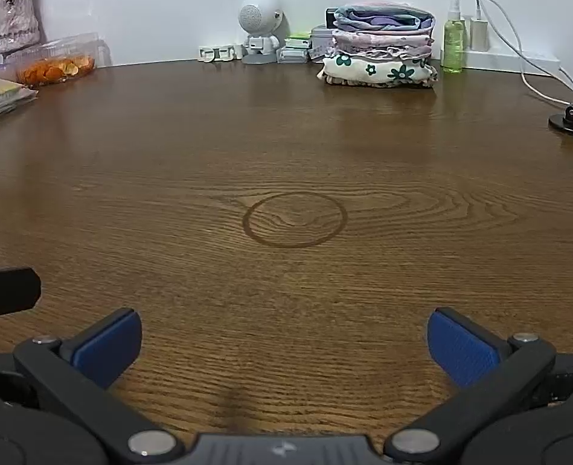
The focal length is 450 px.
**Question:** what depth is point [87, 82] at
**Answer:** Maybe 33.8 in.

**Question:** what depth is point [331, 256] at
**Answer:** Maybe 11.6 in.

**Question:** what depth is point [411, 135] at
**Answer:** Maybe 17.9 in.

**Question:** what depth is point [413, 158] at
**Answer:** Maybe 16.1 in.

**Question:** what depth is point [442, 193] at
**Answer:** Maybe 13.8 in.

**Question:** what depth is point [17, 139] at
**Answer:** Maybe 23.0 in.

